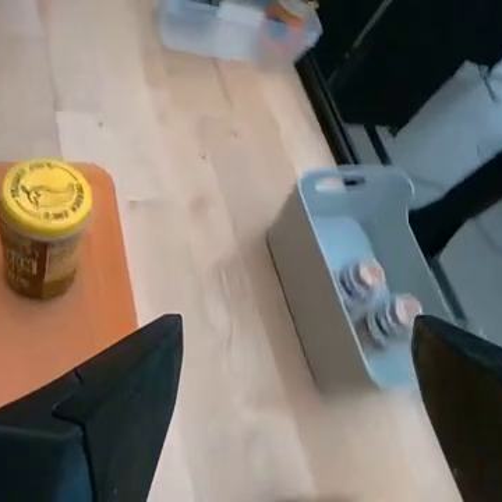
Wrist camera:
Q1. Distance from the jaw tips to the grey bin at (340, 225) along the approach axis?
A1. 37.0 centimetres

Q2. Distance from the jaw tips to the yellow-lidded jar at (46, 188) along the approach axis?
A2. 15.2 centimetres

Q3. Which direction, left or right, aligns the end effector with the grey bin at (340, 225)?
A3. right

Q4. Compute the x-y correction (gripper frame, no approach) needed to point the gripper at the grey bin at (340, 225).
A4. 7.9 centimetres to the right / 8.7 centimetres down

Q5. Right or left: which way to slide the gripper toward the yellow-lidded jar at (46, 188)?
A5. left

